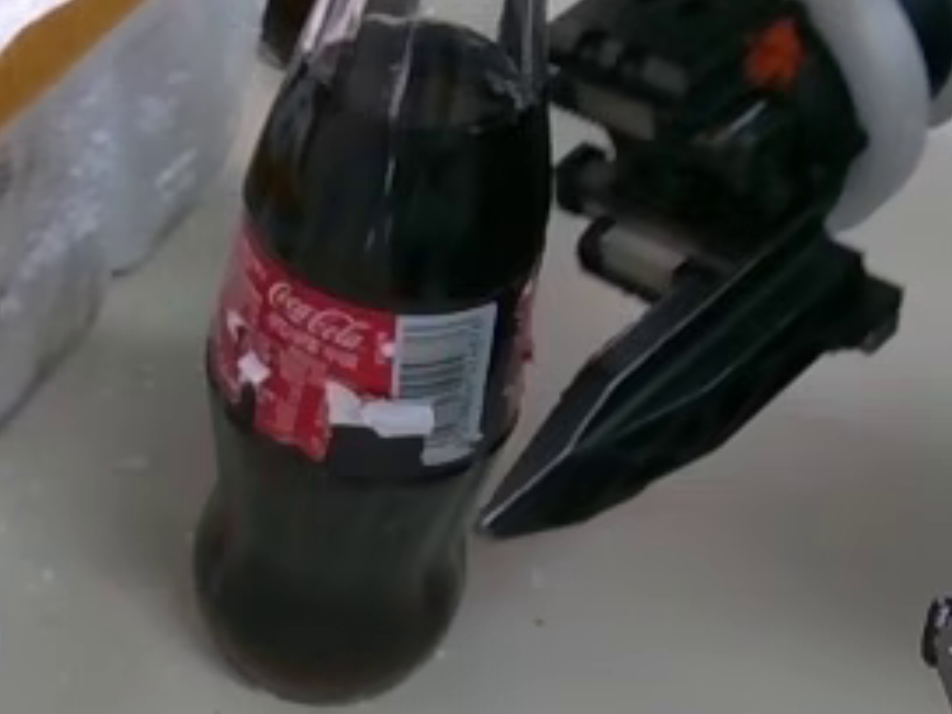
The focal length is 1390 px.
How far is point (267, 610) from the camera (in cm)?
26.3
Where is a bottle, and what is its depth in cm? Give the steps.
Location: (372, 323)
Opposite edges: (246, 180), (543, 230)
Apparent size = √((543 − 246)² + (230 − 180)²) = 301 px
True size ≈ 4.5 cm
Depth = focal length × true size / apparent size = 1390 × 4.5 / 301 = 20.8 cm
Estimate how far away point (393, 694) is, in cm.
28.5
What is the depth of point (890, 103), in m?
0.240
